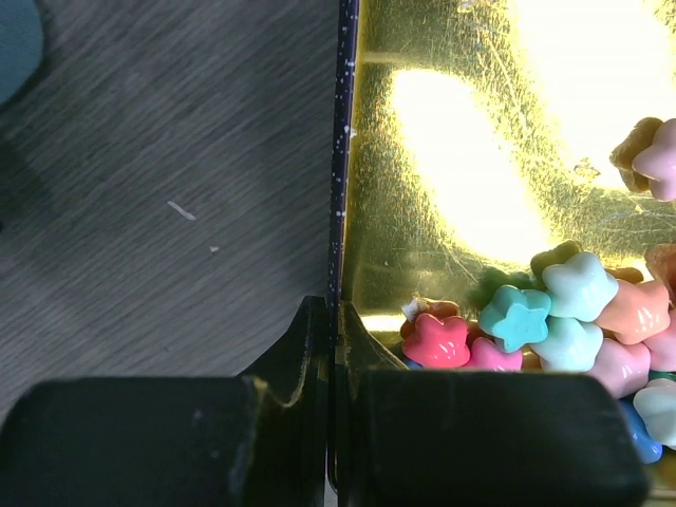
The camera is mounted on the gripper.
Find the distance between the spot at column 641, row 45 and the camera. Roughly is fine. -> 0.12 metres
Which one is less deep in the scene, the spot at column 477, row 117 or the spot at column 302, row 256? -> the spot at column 477, row 117
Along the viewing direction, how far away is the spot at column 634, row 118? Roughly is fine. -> 0.13 metres
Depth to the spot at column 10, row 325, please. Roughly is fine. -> 0.17 metres
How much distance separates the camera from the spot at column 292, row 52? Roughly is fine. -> 0.13 metres
